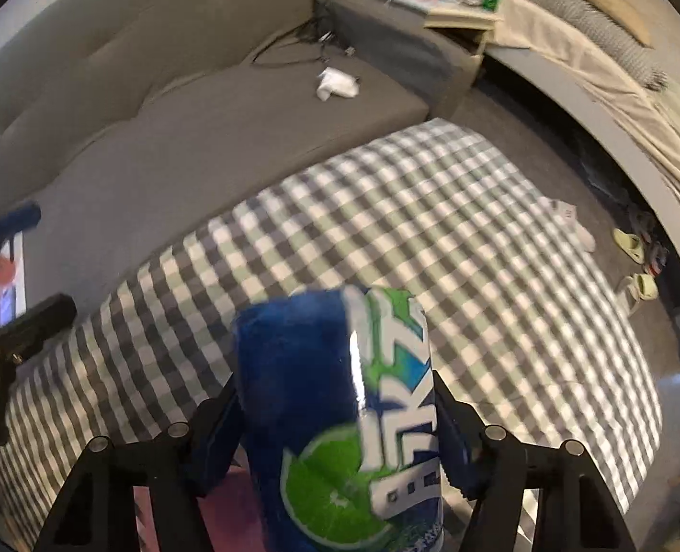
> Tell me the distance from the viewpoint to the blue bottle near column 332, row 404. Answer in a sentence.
That's 73 millimetres.
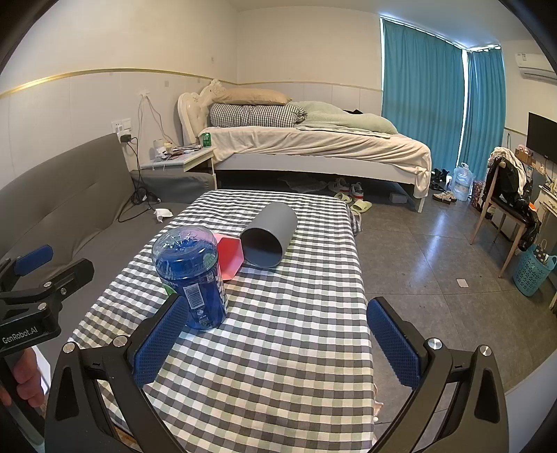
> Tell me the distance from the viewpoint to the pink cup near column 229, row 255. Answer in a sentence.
That's 309 millimetres.
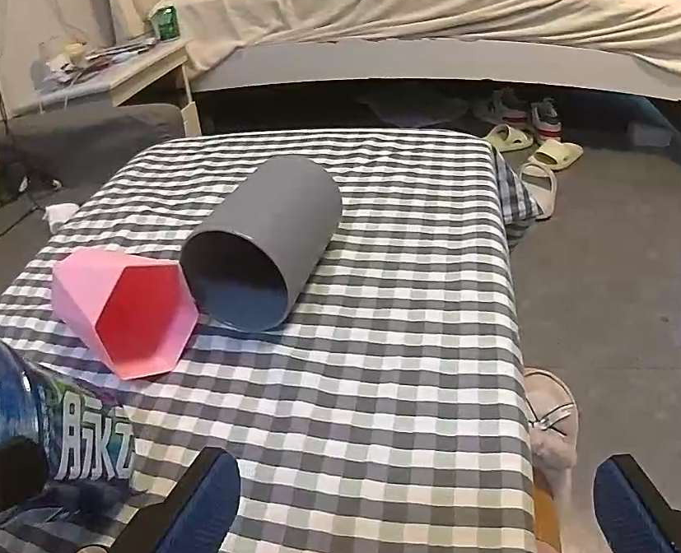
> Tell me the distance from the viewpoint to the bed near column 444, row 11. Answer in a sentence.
That's 1403 millimetres.
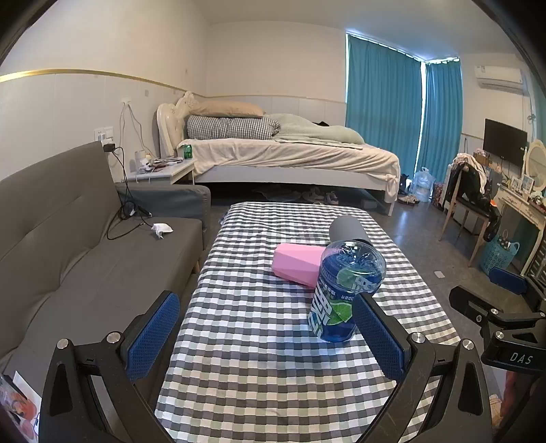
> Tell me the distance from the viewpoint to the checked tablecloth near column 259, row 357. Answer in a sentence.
That's 205 millimetres.
